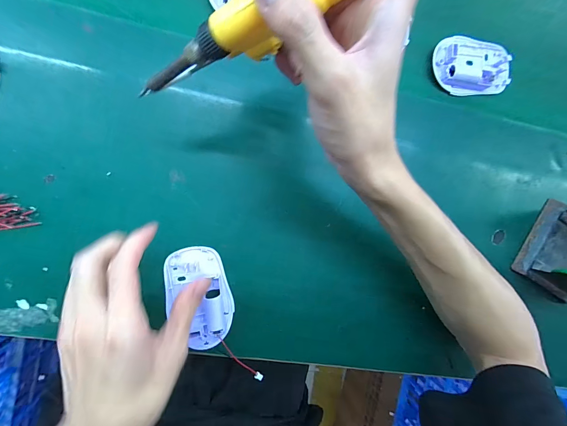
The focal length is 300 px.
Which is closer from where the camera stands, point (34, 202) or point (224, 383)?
point (34, 202)

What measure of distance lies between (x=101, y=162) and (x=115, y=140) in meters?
0.025

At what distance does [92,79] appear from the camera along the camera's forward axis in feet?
0.893

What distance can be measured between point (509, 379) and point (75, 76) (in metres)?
0.456

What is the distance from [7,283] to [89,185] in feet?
0.376

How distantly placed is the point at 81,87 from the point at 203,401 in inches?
13.98

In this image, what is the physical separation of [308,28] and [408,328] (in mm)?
324

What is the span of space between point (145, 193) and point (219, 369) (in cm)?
23.1

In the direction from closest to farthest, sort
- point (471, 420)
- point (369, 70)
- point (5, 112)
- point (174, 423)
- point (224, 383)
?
1. point (369, 70)
2. point (471, 420)
3. point (5, 112)
4. point (174, 423)
5. point (224, 383)

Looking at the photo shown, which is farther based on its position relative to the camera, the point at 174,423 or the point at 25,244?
the point at 174,423

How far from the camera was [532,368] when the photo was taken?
24.5 cm

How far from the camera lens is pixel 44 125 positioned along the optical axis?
0.271 m

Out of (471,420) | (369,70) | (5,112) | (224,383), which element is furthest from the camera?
(224,383)

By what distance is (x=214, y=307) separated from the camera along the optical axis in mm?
285

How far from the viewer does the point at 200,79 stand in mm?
280

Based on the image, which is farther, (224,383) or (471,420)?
(224,383)

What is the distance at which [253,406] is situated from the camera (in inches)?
14.28

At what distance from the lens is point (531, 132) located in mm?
340

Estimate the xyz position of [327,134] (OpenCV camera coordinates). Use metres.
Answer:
(0.024, -0.044, 0.165)

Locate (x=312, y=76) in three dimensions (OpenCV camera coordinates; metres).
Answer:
(0.014, -0.064, 0.141)

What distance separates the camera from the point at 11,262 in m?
0.272

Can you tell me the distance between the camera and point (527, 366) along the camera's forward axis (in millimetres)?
247

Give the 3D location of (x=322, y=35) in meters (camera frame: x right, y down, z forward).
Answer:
(0.017, -0.079, 0.133)
